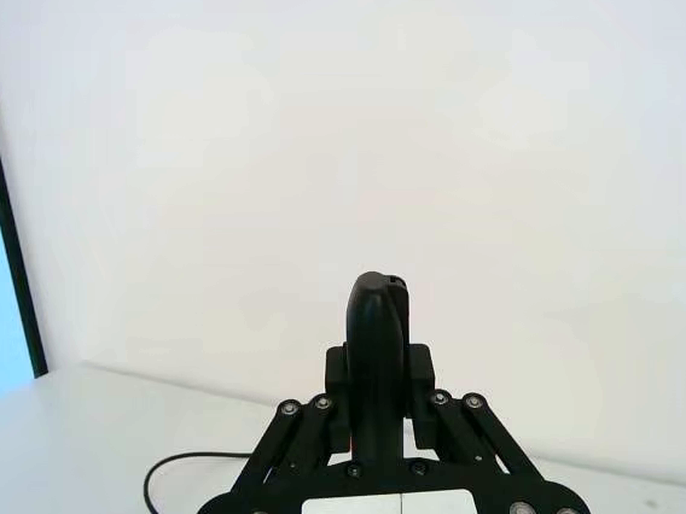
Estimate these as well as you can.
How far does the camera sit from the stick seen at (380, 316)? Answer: I'd say 147mm.
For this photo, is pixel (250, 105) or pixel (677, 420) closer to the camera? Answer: Should be pixel (677, 420).
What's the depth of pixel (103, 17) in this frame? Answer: Depth: 554mm.
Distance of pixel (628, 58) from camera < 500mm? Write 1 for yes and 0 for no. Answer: 1
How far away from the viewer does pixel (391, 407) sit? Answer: Maybe 151mm.
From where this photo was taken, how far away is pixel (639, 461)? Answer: 425mm.
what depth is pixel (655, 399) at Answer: Somewhere near 405mm.
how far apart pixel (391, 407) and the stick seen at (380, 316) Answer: Around 30mm.
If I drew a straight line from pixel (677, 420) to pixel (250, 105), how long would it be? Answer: It comes to 504mm.
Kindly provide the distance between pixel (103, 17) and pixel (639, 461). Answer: It comes to 731mm.
